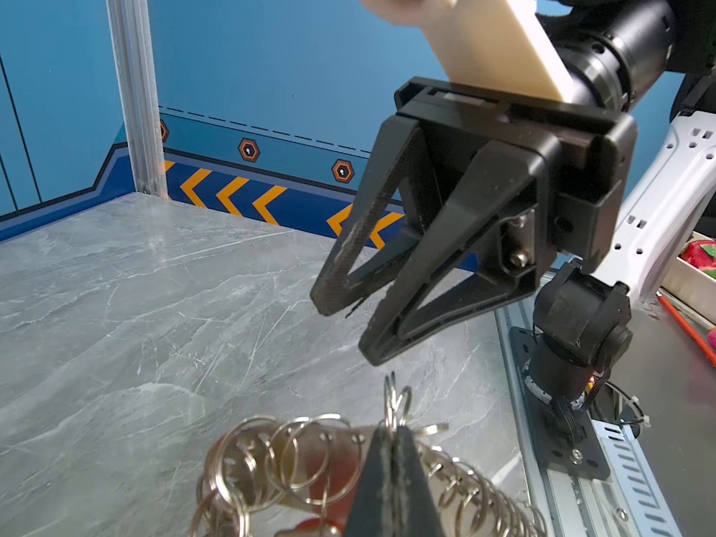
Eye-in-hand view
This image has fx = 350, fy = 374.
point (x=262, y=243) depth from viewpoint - 63 centimetres.
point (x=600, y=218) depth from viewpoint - 12 centimetres.
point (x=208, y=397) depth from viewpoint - 36 centimetres.
